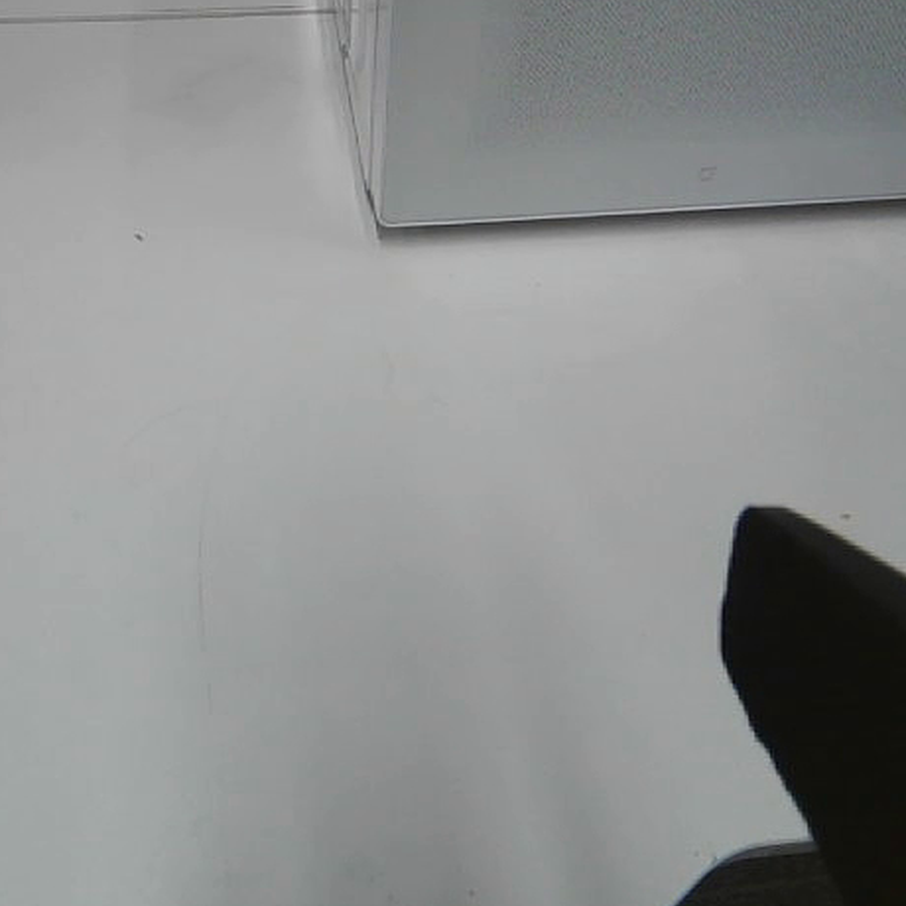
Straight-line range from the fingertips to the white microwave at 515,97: 15.6 inches.
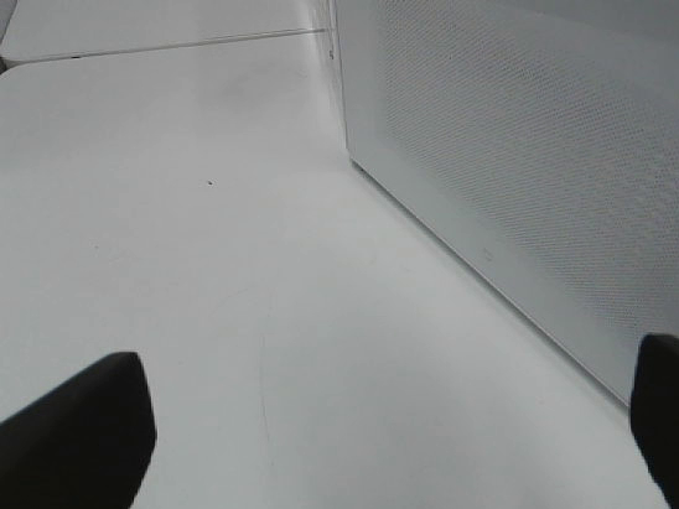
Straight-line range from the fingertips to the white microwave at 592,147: 8.8 inches.
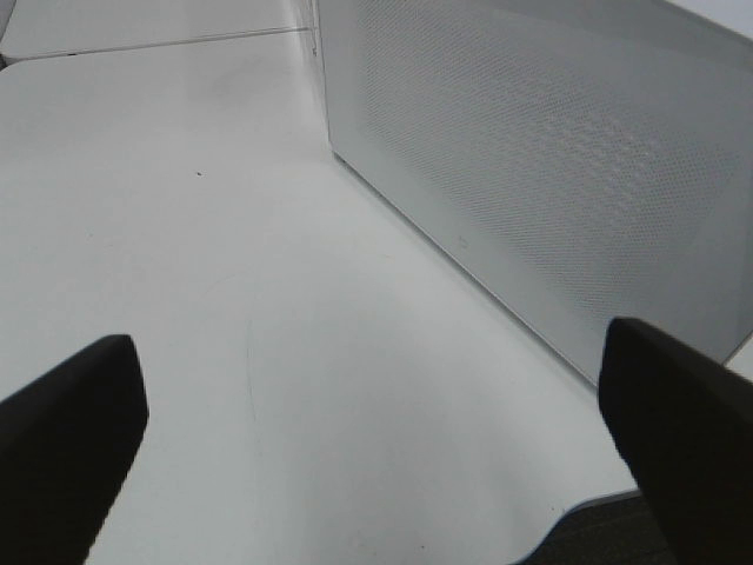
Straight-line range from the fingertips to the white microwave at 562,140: 8.8 inches.
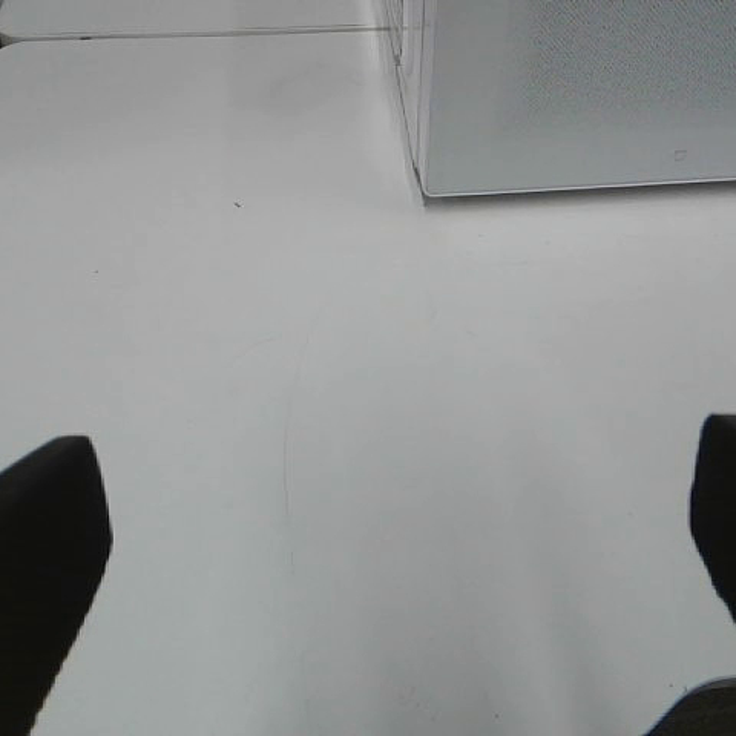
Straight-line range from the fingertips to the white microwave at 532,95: 15.7 inches.
